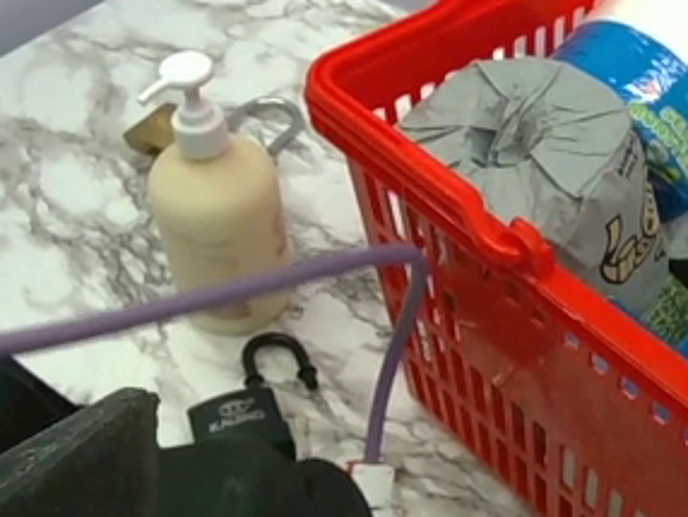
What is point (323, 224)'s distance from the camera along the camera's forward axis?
710mm

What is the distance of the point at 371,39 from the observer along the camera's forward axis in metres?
0.442

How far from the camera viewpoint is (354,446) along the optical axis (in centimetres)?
57.1

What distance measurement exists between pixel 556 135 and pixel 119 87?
0.545 metres

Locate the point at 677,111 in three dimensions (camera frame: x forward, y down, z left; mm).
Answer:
(433, -70, -158)

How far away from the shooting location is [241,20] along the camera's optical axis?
91.8 cm

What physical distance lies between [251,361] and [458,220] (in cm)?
28.2

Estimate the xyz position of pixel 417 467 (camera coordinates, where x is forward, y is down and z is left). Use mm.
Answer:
(556, 124, -44)

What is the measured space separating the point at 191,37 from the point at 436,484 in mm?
526

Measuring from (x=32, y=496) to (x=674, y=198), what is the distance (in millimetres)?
396

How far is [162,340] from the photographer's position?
2.111ft

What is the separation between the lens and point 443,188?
0.365 m

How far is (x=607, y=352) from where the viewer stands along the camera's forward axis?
1.047 feet

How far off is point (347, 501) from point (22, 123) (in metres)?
0.624

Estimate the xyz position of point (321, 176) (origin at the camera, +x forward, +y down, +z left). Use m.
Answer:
(0.749, -0.064, 0.016)

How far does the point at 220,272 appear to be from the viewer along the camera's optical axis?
59.4cm

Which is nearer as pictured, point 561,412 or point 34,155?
point 561,412

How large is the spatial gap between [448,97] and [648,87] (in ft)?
0.311

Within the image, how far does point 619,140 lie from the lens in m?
0.387

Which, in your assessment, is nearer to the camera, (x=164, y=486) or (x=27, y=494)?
(x=27, y=494)

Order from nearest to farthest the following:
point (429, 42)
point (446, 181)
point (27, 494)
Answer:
1. point (27, 494)
2. point (446, 181)
3. point (429, 42)

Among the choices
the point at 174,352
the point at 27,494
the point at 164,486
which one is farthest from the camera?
the point at 174,352

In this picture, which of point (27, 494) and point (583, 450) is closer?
point (27, 494)
